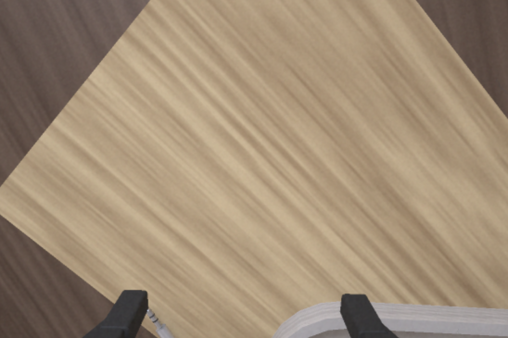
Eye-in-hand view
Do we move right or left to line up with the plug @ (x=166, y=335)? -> left
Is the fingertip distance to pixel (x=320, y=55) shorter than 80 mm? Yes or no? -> no
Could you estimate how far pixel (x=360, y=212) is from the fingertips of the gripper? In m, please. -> ~0.086 m
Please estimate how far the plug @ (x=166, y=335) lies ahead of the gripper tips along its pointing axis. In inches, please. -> ~2.2 in
